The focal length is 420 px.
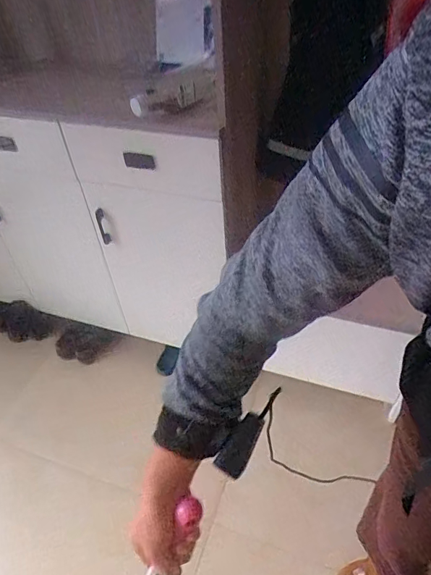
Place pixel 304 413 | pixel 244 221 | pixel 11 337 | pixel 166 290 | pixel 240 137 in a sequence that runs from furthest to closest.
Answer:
pixel 11 337 → pixel 166 290 → pixel 304 413 → pixel 244 221 → pixel 240 137

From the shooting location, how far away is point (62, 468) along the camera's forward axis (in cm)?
131.0

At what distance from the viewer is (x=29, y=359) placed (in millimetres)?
1693

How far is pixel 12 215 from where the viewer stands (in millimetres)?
1304

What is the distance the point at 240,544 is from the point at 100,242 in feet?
3.095

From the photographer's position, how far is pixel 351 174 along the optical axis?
0.807 ft

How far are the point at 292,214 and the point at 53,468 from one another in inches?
50.90

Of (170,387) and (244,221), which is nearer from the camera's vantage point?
(170,387)

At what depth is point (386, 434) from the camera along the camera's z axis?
4.454 ft

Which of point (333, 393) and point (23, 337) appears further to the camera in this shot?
point (23, 337)

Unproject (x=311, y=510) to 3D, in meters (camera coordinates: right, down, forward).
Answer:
(0.282, 0.655, 1.248)

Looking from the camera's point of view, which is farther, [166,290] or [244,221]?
[166,290]

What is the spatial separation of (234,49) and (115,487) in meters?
1.222

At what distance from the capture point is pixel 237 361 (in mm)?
425

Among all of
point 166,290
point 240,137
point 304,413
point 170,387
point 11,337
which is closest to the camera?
point 170,387

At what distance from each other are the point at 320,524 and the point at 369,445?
284 millimetres

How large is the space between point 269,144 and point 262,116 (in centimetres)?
8.1

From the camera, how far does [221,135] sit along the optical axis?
894 mm

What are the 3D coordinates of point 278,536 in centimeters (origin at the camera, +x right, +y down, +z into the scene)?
(17.8, 71.1, 120.8)

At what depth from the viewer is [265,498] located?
4.118 ft

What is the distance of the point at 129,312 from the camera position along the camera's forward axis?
60.72 inches

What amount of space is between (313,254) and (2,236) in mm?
1404

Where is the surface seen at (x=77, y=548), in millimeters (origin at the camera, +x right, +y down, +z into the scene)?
(-389, 736, 1196)
